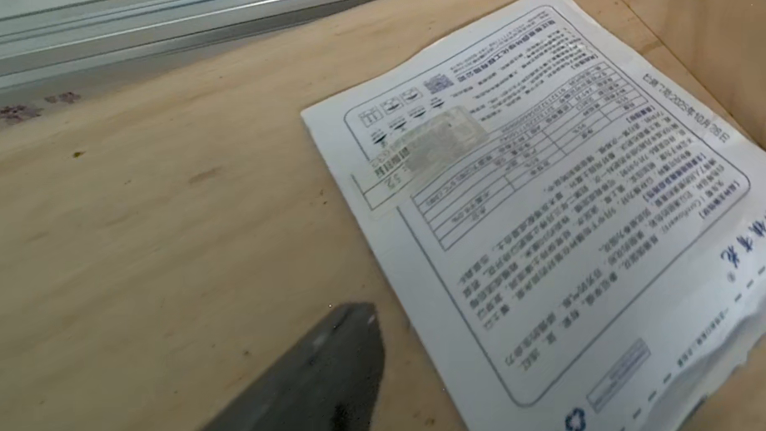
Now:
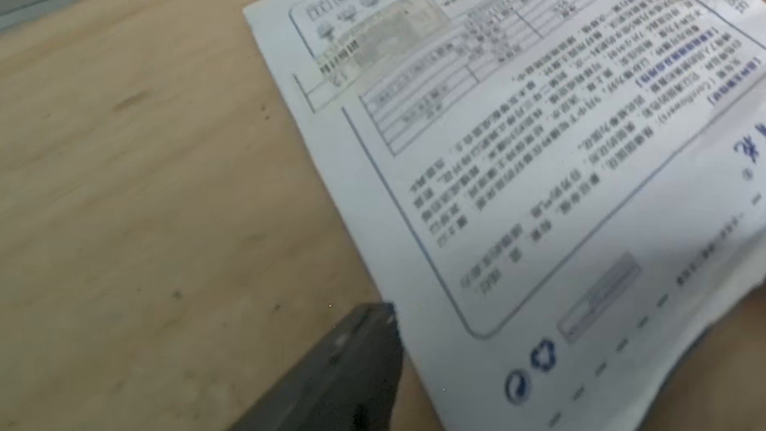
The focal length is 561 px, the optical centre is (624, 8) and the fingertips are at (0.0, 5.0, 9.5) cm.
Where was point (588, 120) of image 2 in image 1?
[606, 227]
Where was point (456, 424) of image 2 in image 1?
out of view
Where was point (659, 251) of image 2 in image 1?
[663, 338]
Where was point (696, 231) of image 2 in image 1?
[692, 322]
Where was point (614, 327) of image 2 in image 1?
[630, 399]
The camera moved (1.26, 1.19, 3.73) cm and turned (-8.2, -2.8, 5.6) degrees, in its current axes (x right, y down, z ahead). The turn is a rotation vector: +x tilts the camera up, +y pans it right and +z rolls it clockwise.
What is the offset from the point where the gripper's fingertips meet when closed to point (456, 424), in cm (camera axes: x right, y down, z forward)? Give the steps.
Same point in image 1: out of view, so can't triangulate
Depth ~ 9.4 cm
Right of the camera ~ -2.8 cm
Down from the camera ~ 6.6 cm
Offset = (right, down, depth) - fingertips = (-2.8, 6.6, 9.4) - (0.0, 5.0, 9.5) = (-2.8, 1.6, -0.1) cm
Between the fingers? maybe
